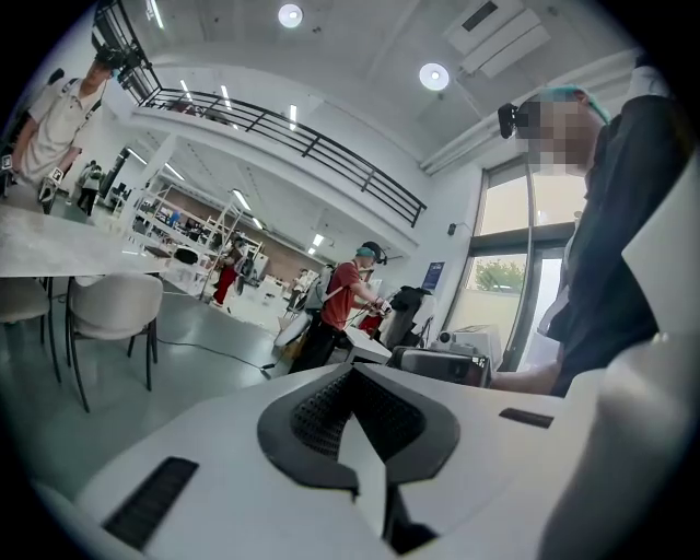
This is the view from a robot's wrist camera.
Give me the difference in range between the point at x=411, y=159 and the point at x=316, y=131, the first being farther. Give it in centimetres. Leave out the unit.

83

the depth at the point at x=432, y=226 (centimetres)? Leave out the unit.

289

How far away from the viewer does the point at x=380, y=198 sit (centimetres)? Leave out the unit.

304

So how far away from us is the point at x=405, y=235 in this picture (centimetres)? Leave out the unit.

294

